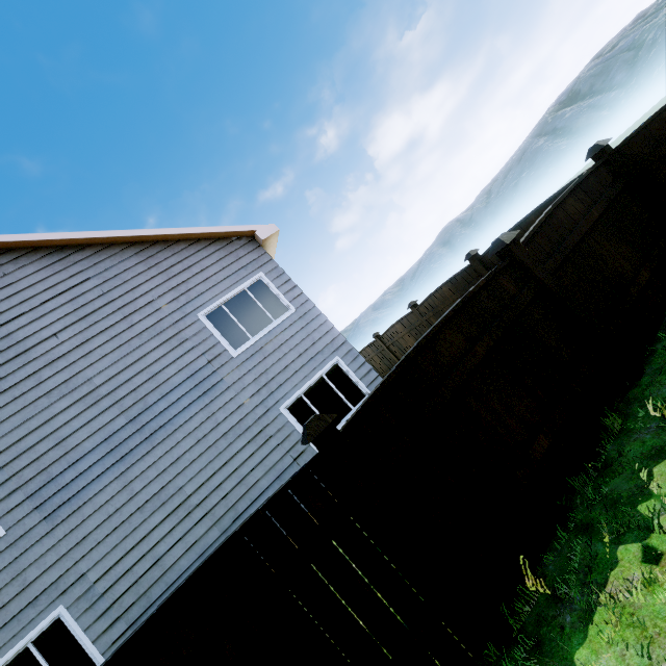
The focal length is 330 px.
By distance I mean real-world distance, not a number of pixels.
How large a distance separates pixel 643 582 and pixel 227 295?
8220 millimetres

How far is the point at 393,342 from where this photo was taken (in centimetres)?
1304

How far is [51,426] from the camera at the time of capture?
6.62m

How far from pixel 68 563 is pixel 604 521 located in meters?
8.20

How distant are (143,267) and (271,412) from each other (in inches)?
184

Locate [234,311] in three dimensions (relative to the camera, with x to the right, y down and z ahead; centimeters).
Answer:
(-248, -54, 838)

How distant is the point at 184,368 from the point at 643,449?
25.3 feet

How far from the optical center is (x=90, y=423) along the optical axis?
6.81 metres

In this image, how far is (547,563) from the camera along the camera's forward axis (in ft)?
9.27

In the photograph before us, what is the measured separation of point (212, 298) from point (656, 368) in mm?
8145

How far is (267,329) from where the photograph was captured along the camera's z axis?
330 inches

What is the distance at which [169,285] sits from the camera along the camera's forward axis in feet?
26.6

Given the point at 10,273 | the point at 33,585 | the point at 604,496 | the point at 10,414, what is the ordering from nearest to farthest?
the point at 604,496 < the point at 33,585 < the point at 10,414 < the point at 10,273

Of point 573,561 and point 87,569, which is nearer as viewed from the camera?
point 573,561

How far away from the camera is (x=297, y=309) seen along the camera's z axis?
28.8ft

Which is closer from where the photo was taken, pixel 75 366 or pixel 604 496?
pixel 604 496

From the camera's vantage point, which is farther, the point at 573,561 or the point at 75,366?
the point at 75,366

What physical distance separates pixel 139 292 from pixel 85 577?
18.6 ft

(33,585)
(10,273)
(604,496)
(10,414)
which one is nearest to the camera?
(604,496)

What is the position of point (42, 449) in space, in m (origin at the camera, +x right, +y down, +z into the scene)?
(-5.65, 2.25, 6.46)

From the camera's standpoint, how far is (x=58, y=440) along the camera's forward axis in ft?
21.6

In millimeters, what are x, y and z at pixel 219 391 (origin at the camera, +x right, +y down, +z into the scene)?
(-2611, 1347, 7629)

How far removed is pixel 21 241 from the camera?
7.36 meters
